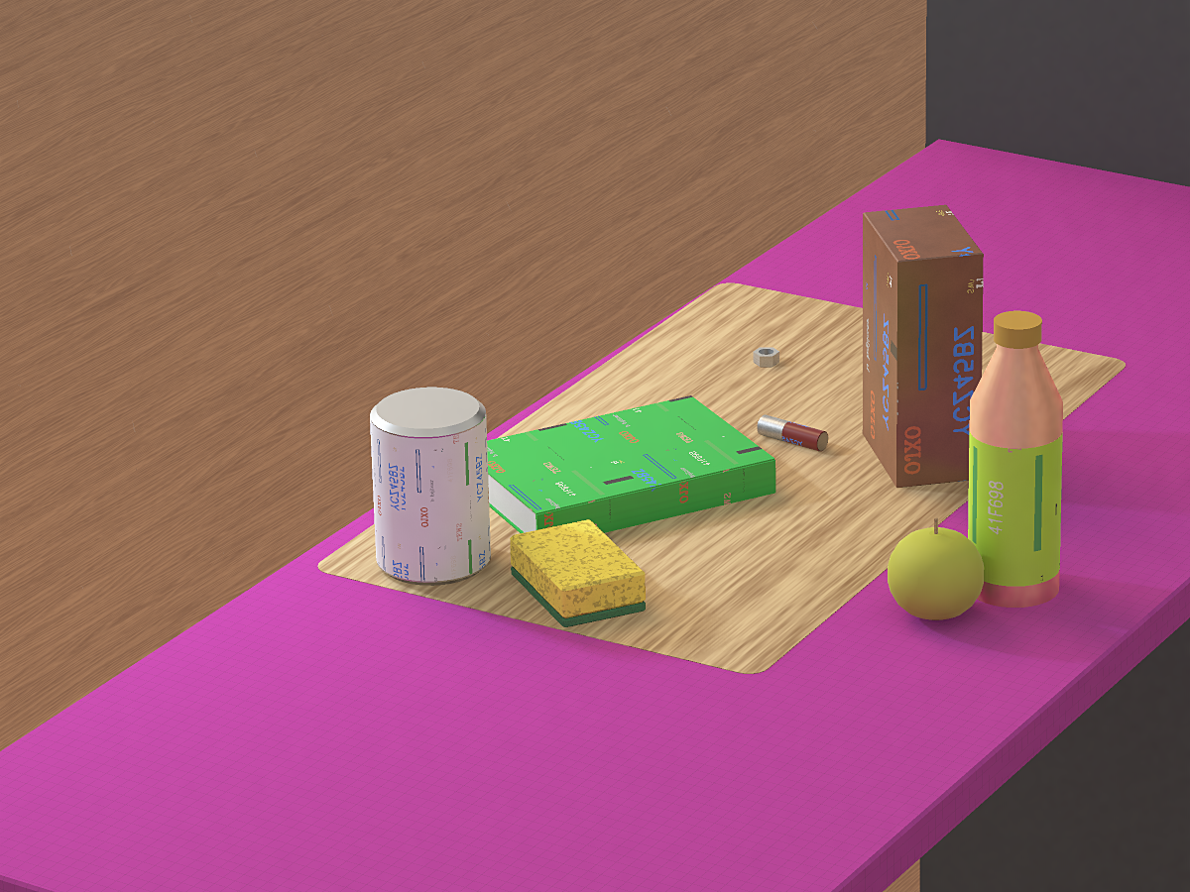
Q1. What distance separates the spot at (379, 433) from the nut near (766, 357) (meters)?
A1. From the spot at (379, 433) to the nut near (766, 357) it is 0.43 m.

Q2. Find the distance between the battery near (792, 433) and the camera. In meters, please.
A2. From where the picture was taken, the battery near (792, 433) is about 3.23 m away.

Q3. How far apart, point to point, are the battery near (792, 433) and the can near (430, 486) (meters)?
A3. The distance of the battery near (792, 433) from the can near (430, 486) is about 0.32 m.

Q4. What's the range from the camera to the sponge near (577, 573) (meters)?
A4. The scene depth at the sponge near (577, 573) is 3.00 m.

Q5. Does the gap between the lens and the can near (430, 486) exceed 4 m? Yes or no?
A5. no

